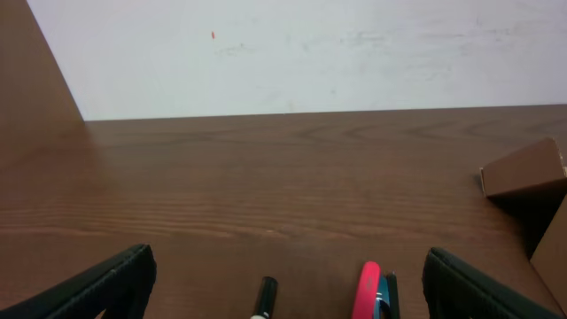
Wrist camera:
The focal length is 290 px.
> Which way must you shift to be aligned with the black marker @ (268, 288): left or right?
Left
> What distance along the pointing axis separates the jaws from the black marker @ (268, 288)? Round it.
11 centimeters
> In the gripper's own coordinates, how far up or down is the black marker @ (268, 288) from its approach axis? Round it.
14 centimeters down
